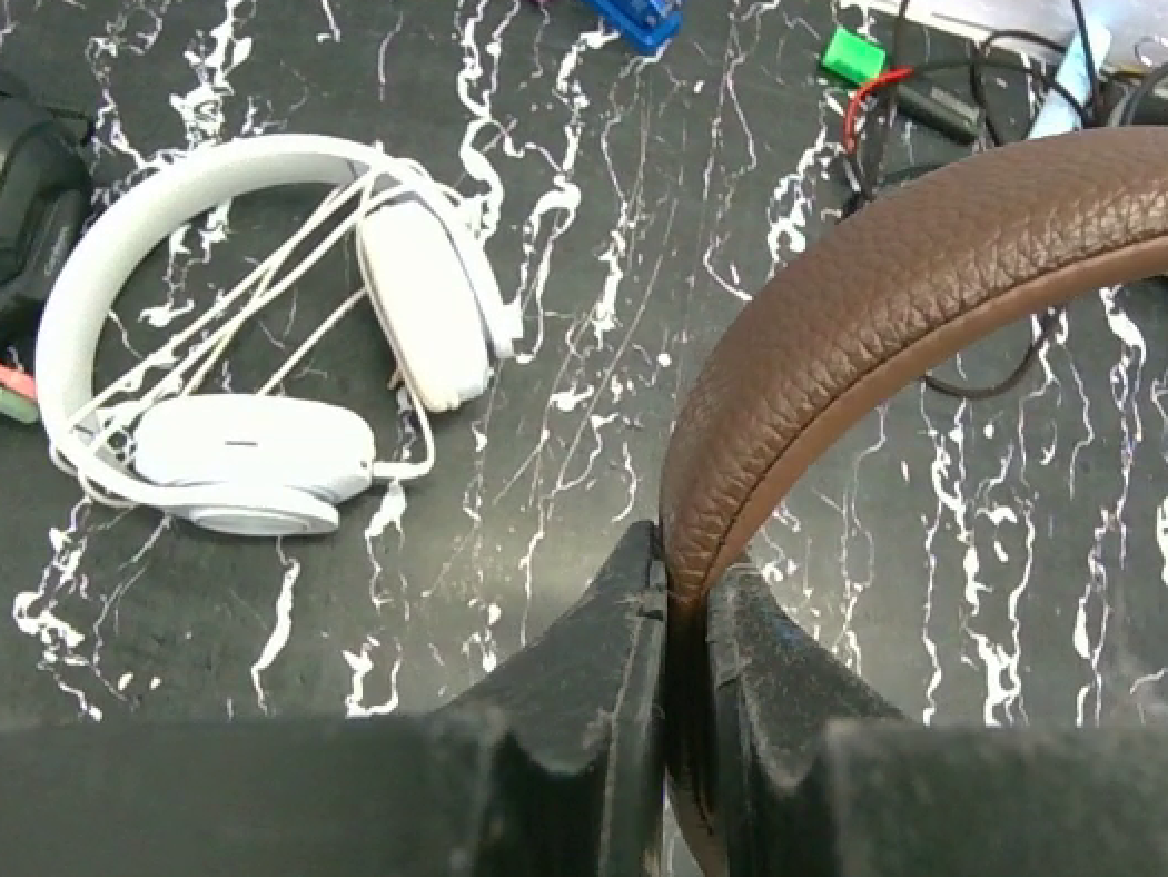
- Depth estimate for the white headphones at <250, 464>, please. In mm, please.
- roughly 365 mm
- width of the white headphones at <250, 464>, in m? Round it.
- roughly 0.19 m
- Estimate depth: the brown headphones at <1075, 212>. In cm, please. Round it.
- roughly 10 cm
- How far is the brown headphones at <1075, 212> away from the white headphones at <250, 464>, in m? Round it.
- roughly 0.34 m
